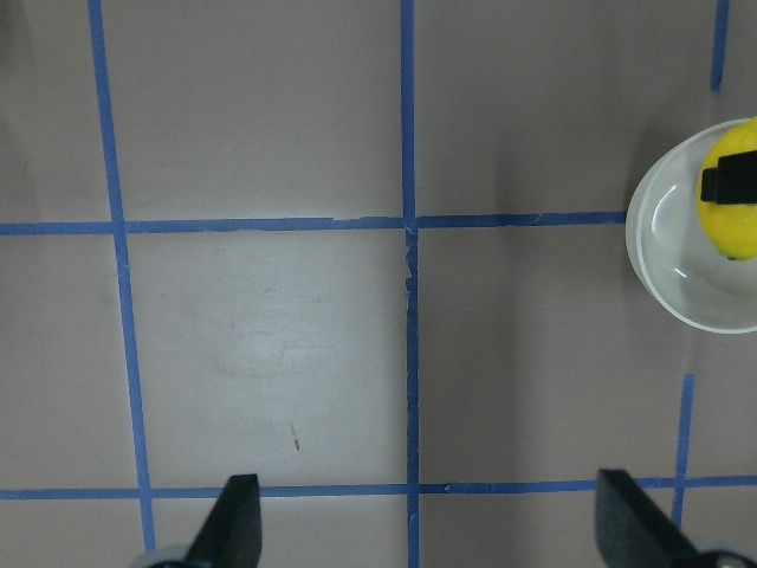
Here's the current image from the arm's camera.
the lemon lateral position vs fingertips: 0.224 m to the right
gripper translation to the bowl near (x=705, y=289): 0.257 m to the right; 0.021 m up; 0.306 m forward
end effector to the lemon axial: 0.226 m
